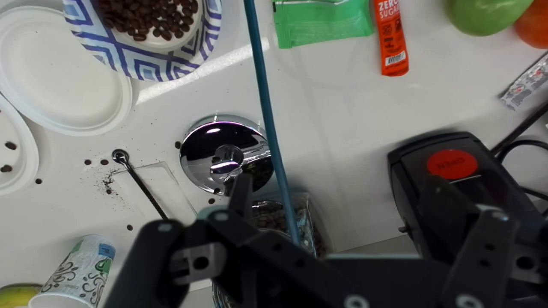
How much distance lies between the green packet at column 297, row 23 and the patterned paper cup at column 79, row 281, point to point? Around 45.9 cm.
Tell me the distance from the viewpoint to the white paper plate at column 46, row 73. The depth is 36.0 cm.
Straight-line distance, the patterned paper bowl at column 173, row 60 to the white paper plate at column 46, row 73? Roughly 15.7 cm.
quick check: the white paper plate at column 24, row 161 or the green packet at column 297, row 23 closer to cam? The green packet sits closer.
